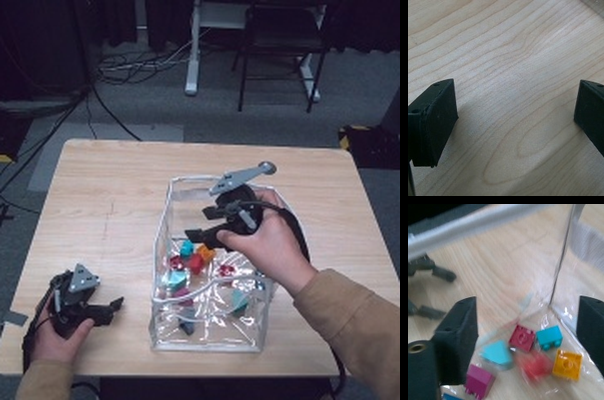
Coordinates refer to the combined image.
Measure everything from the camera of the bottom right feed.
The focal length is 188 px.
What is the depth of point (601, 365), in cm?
7.9
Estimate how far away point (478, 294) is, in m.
0.327
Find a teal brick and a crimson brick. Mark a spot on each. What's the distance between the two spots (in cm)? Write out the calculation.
Teal brick: pixel (549, 336), depth ≈ 24.6 cm
Crimson brick: pixel (523, 338), depth ≈ 27.0 cm
Offset across the image ≈ 3.3 cm
Depth offset = 27.0 − 24.6 = 2.4 cm
Total distance = √(offset across the image² + depth offset²) = √(3.3² + 2.4²) = 4.1 cm
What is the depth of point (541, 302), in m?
0.309
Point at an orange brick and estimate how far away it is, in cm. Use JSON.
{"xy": [568, 364], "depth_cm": 23.7}
